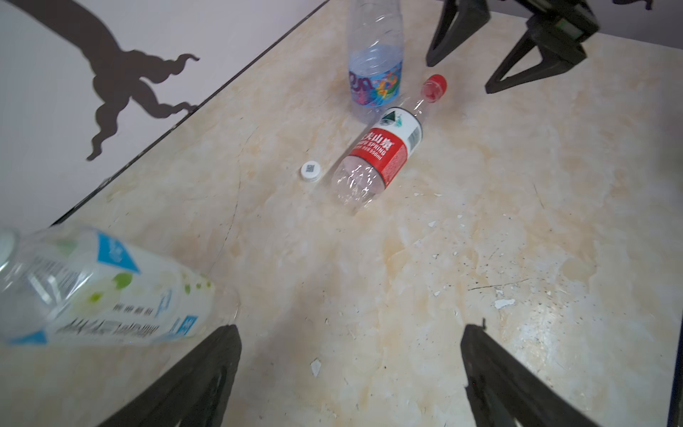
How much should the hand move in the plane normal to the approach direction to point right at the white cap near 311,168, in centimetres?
left 4.7cm; down 2.5cm
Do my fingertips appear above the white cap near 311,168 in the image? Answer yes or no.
no
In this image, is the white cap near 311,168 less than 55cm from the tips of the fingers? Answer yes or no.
yes
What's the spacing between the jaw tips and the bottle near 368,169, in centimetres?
approximately 20.4cm
